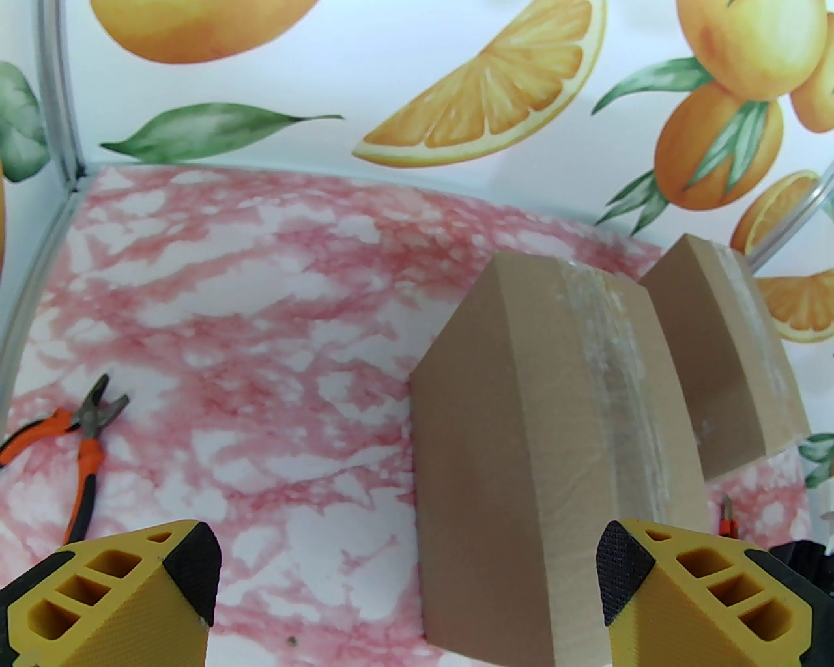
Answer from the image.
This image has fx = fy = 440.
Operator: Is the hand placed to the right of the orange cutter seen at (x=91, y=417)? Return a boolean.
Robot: True
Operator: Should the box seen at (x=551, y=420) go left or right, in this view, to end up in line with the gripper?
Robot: Left.
